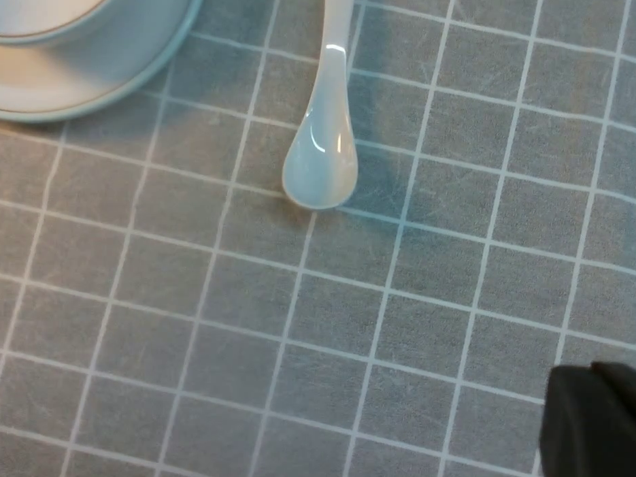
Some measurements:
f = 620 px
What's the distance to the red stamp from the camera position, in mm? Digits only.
not visible
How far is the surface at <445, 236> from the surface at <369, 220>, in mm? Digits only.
43
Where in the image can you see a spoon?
<323, 144>
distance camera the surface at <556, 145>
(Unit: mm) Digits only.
342
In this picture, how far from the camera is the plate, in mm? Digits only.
350
